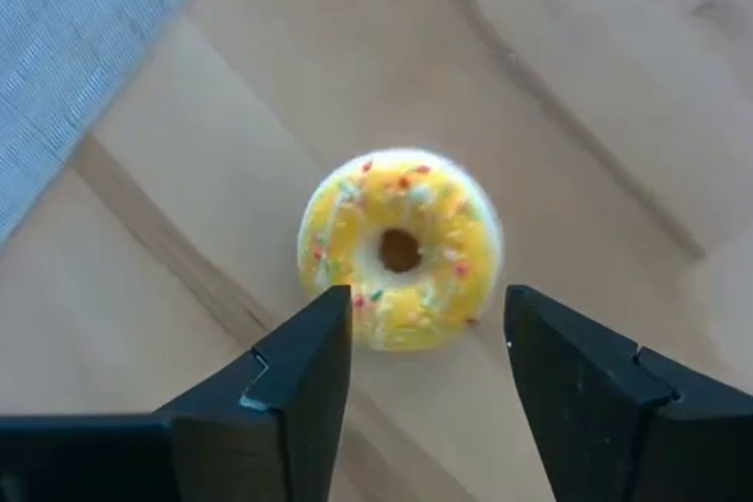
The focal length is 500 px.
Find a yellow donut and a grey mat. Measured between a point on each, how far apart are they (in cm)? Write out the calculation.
Yellow donut: at (400, 249), depth ≈ 12.5 cm
Grey mat: at (12, 93), depth ≈ 14.7 cm
Gap in the image plane ≈ 12.4 cm
Depth gap = 14.7 - 12.5 = 2.2 cm
Total distance = sqrt(gap in the image plane^2 + depth gap^2) = sqrt(12.4^2 + 2.2^2) = 12.6 cm
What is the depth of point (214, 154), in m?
0.140
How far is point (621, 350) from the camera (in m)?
0.074
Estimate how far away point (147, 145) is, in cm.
14.3
